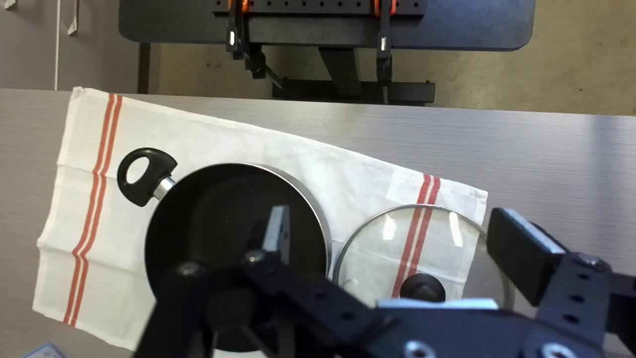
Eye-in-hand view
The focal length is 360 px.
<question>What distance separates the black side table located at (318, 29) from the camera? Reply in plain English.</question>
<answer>The depth of the black side table located at (318, 29) is 537 mm.</answer>
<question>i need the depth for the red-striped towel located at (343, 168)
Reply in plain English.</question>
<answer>Measured from the camera, the red-striped towel located at (343, 168) is 542 mm away.</answer>
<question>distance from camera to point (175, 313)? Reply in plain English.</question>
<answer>The distance between the lens and point (175, 313) is 90 mm.</answer>
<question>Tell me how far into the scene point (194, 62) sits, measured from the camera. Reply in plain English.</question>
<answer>From the viewpoint of this photo, point (194, 62) is 1507 mm away.</answer>
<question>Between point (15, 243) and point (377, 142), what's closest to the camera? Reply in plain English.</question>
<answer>Between point (15, 243) and point (377, 142), the one closer to the camera is point (377, 142).</answer>
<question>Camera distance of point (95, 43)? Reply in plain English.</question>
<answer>Measured from the camera, point (95, 43) is 1127 mm away.</answer>
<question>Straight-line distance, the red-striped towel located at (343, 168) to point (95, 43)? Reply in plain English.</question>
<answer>Measured in 3D, the distance from the red-striped towel located at (343, 168) to point (95, 43) is 1017 mm.</answer>
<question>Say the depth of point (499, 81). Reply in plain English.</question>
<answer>The z-distance from the camera to point (499, 81) is 1317 mm.</answer>
